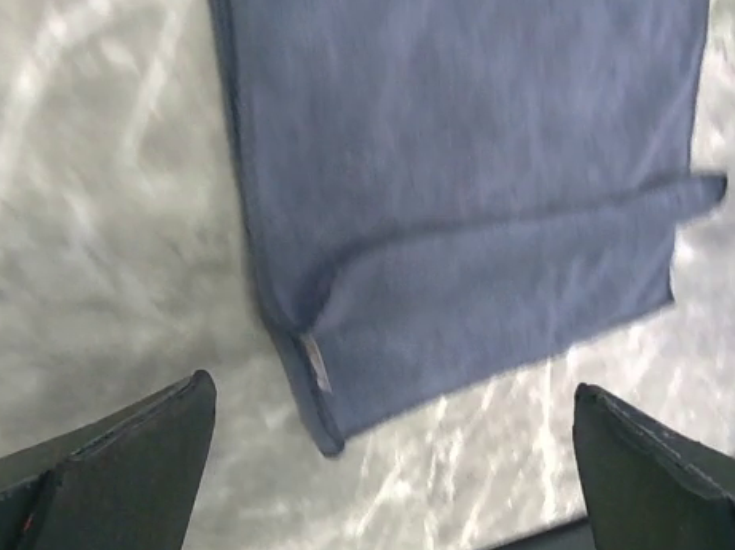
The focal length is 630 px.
How distant is the spot at pixel (585, 160) from the spot at pixel (632, 298)?
1: 338 mm
2: 102 mm
3: 186 mm
4: 614 mm
2
The spot at pixel (133, 42) nearer to the lens than the spot at pixel (463, 306)?
1: Yes
2: No
1
Let me know the depth of the spot at pixel (632, 298).
1: 372 mm
2: 700 mm
1
Work out how far the spot at pixel (86, 15) is from the camera's viewpoint.
1: 130 mm
2: 193 mm
3: 288 mm
2
Which of the two, the spot at pixel (585, 160) or the spot at pixel (59, 530), is further from the camera?
1: the spot at pixel (585, 160)
2: the spot at pixel (59, 530)
1
I'd like the distance from the camera to the spot at pixel (56, 463).
1: 866 mm
2: 195 mm
3: 411 mm
4: 93 mm
4
Between the spot at pixel (86, 15) and the spot at pixel (56, 463), what's the distance?
1: 148 mm
2: 243 mm
3: 399 mm
1
what is distance between the spot at pixel (59, 530) and the spot at pixel (463, 306)
1: 134 mm
2: 222 mm
2
